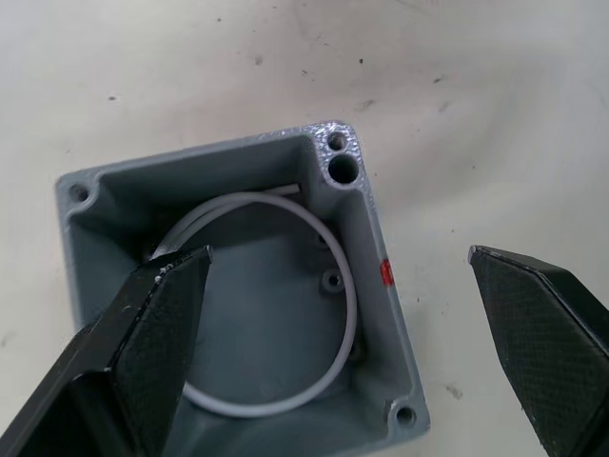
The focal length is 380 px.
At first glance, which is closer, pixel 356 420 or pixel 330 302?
pixel 356 420

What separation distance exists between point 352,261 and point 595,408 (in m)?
0.07

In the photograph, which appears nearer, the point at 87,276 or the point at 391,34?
the point at 87,276

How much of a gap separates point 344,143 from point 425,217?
0.05 metres

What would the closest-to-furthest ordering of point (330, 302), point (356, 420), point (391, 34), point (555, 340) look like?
point (555, 340) → point (356, 420) → point (330, 302) → point (391, 34)

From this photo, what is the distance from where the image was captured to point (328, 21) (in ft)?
0.47

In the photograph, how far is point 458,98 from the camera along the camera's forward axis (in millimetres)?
143

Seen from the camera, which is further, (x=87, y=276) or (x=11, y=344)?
(x=11, y=344)

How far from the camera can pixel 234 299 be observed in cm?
11.7

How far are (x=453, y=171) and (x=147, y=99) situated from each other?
0.11 m

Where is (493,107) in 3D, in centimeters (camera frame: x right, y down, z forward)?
(7.3, -4.6, 14.4)

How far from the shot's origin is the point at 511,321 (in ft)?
0.27

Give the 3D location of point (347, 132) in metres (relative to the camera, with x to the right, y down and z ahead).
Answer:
(0.011, -0.023, 0.093)

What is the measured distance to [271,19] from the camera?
141mm

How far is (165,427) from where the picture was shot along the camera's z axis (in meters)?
0.07

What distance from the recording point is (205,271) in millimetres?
96

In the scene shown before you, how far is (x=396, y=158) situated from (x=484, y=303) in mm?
61

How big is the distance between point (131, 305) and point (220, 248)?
5.4cm

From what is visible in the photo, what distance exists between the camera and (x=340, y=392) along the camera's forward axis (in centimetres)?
11.2

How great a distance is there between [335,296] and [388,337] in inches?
1.10

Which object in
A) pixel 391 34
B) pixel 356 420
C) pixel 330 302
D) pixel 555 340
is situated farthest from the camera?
pixel 391 34

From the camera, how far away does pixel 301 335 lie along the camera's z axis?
11.6 cm

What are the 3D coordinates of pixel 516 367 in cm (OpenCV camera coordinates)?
(4.5, 3.0, 8.0)
